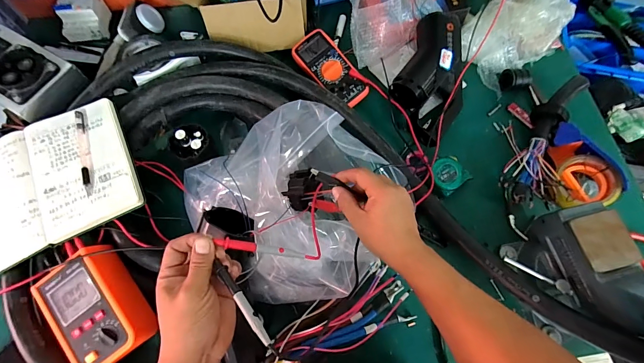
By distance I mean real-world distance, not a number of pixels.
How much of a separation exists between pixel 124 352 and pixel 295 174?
33.8 centimetres

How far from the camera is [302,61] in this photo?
66.7cm

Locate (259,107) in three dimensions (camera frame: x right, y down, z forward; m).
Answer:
(-0.115, -0.136, 0.601)

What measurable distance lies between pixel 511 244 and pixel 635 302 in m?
0.177

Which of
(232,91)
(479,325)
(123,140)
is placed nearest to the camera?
(479,325)

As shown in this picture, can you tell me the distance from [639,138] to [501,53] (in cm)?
41.9

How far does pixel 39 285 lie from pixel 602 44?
1.294 m

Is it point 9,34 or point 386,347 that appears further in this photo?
point 9,34

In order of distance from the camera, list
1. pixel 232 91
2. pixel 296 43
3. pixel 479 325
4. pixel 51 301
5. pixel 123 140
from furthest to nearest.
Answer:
pixel 296 43 > pixel 232 91 > pixel 123 140 > pixel 51 301 > pixel 479 325

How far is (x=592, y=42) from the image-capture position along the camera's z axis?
2.825 feet

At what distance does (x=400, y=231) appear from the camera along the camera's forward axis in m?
0.362

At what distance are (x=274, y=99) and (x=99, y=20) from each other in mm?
443

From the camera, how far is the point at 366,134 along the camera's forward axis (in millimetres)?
607

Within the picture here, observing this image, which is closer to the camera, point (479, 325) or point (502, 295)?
point (479, 325)

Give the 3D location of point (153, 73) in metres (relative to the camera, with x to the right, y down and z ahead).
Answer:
(-0.330, -0.211, 0.640)

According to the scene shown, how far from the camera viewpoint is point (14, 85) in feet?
1.752

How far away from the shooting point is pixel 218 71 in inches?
24.50

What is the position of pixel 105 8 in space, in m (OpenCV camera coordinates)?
(-0.482, -0.386, 0.732)

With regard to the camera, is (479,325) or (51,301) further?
(51,301)

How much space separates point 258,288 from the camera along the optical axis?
473mm

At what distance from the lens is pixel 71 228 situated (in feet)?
1.615

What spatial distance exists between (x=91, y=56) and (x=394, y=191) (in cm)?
73.8

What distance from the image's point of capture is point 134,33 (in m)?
0.682
